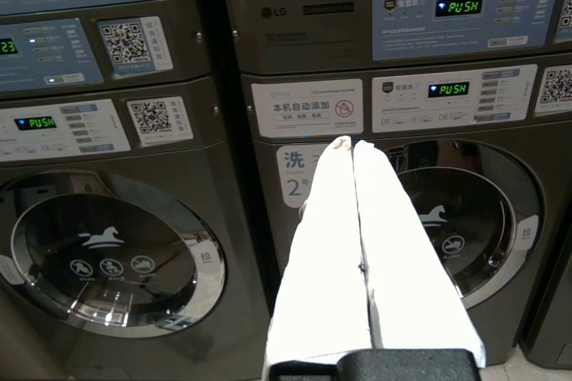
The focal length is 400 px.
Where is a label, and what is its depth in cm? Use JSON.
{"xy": [439, 100], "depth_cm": 69.7}
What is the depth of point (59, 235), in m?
0.904
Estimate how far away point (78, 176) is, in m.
0.791
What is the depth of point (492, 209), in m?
0.863
